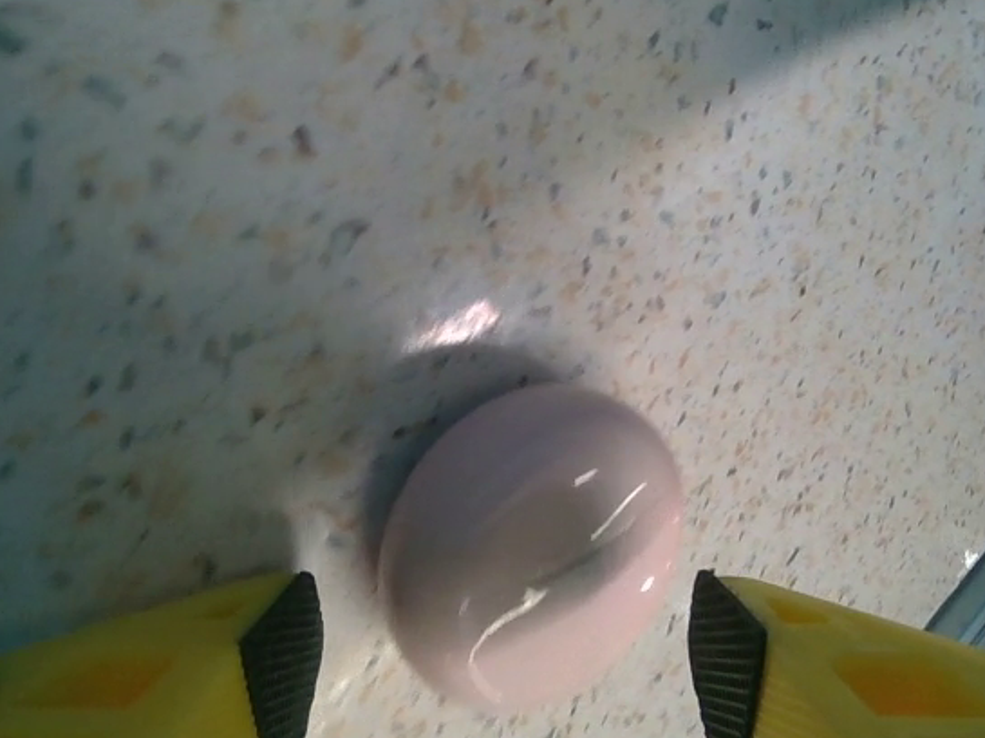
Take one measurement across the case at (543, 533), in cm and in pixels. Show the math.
True size ≈ 4.8 cm
Edges: (411, 666), (650, 427)
Size in pixels = √((650 - 411)² + (666 - 427)²) = 338 px
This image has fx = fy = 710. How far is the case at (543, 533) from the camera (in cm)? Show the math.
Distance = focal length · true size / size in pixels = 710 · 4.8 / 338 = 10.1 cm
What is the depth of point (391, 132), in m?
0.085
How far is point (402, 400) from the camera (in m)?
0.097
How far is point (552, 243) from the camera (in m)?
0.105
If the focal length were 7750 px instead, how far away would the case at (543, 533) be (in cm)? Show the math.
Distance = focal length · true size / size in pixels = 7750 · 4.8 / 338 = 110.1 cm
